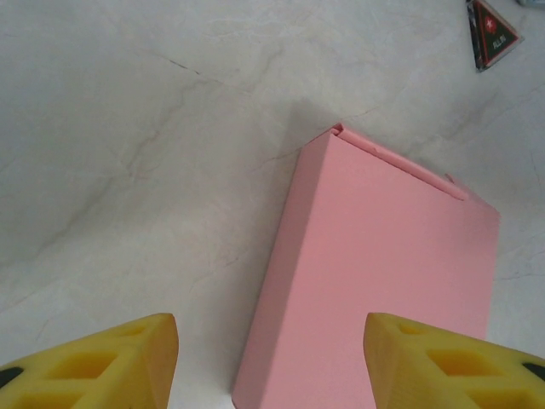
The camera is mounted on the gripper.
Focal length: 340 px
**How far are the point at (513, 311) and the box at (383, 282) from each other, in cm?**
18.1 cm

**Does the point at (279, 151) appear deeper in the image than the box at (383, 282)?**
yes

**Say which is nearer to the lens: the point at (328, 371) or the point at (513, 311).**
the point at (328, 371)

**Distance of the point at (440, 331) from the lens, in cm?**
7.6 cm

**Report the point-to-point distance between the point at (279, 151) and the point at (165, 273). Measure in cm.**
9.8 cm

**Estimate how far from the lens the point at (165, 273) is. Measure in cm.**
17.4 cm

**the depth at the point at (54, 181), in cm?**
15.9 cm

